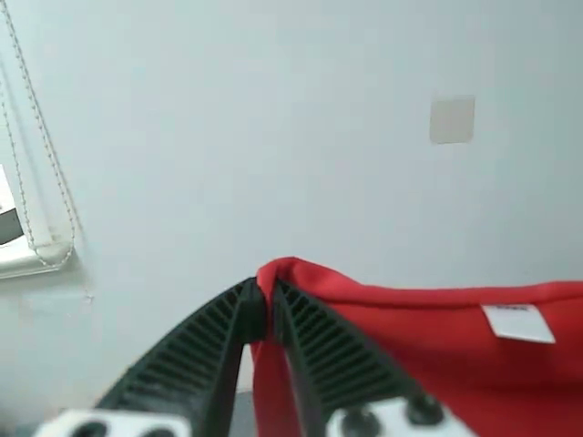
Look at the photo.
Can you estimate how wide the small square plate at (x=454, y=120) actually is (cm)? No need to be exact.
That'd be about 6cm.
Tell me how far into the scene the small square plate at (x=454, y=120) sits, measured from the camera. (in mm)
560mm or so.
